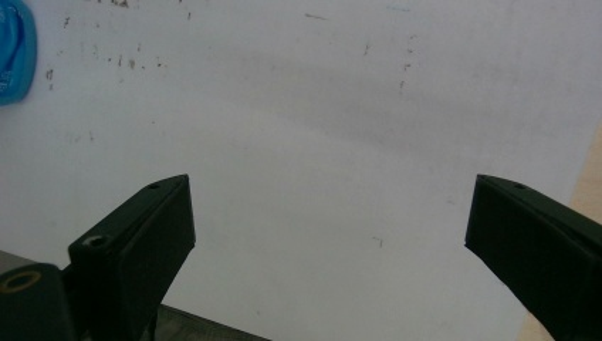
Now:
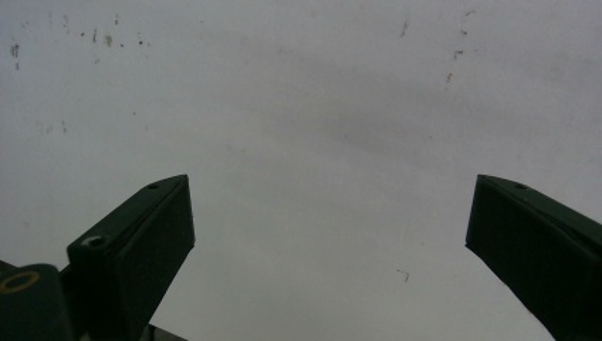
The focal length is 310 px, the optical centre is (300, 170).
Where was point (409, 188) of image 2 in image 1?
[378, 170]
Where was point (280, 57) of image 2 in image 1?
[273, 73]
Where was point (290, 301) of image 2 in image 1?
[288, 273]
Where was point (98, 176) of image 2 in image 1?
[120, 177]
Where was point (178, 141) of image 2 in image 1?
[190, 143]
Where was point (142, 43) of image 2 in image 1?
[160, 65]
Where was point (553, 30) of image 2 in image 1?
[471, 48]
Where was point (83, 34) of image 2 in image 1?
[110, 60]
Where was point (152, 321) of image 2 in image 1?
[168, 302]
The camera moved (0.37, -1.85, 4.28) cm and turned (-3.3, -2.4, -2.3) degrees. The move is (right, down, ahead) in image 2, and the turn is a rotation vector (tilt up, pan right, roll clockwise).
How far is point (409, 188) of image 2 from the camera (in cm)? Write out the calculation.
In image 1: (378, 170)
Lens distortion: small
Without the rotation = (378, 170) rotated by (3.3, 2.4, 2.3) degrees = (392, 155)
Parallax in y = 155 - 188 = -33 px
Pixels from centre = 155 - 170 = -15 px
Depth = (focal length × move down - pixels from centre × move ahead) / parallax = (310 × (-1.85) - (-15) × 4.28) / (-33) = (-573.5 - (-64.2)) / (-33) = -509.3 / (-33) = 15.4 cm
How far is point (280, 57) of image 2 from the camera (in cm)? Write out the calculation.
In image 1: (273, 73)
Lens distortion: small
Without the rotation = (273, 73) rotated by (3.3, 2.4, 2.3) degrees = (290, 53)
Parallax in x = 290 - 280 = 10 px
Pixels from centre = 290 - 300 = -10 px
Depth = (focal length × move right - pixels from centre × move ahead) / parallax = (310 × 0.37 - (-10) × 4.28) / 10 = (114.7 - (-42.8)) / 10 = 157.5 / 10 = 15.8 cm
